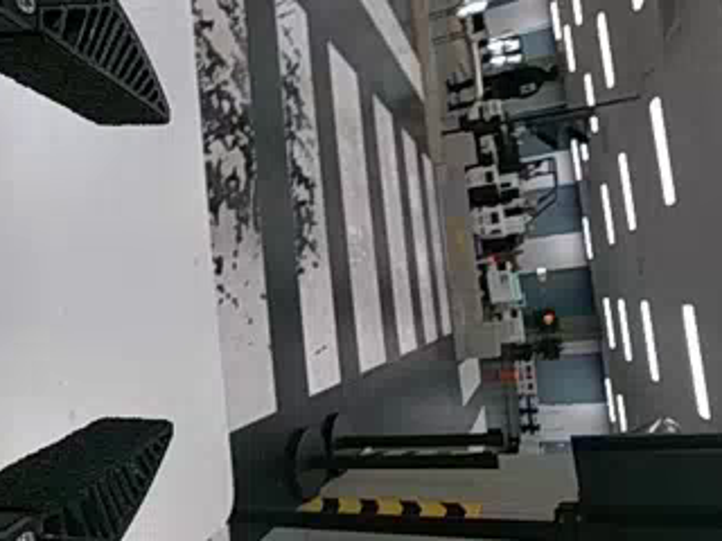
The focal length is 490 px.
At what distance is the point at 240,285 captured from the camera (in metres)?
2.000

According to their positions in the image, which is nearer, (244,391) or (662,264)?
(244,391)

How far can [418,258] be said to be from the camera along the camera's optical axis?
5.069 meters

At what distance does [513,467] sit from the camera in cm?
253.1

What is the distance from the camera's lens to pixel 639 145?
675.6 cm

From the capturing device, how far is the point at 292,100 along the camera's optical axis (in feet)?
8.740

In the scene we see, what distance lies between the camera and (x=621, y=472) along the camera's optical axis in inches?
49.46

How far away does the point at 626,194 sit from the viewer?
7.894 meters

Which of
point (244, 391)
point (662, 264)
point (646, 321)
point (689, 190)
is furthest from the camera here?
point (646, 321)

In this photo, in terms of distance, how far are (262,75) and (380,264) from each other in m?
1.810

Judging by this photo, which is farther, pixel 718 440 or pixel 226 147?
pixel 226 147

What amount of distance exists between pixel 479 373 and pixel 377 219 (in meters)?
5.325

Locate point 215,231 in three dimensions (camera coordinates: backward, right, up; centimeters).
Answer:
(-187.9, -56.1, 15.3)

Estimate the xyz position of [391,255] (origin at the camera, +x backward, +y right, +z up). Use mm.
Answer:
(-4118, 252, 125)

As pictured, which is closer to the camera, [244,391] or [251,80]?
[244,391]

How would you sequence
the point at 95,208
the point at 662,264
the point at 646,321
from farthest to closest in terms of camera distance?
1. the point at 646,321
2. the point at 662,264
3. the point at 95,208

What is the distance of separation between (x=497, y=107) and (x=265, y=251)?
7923 mm

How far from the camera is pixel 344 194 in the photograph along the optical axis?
324.7 cm

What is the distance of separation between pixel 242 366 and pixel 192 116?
1.466 meters

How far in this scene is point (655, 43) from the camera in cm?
546.7

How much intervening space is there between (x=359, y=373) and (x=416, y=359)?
4.711ft

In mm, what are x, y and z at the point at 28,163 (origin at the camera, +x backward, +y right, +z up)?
(-405, -280, 90)

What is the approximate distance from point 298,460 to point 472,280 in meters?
5.792
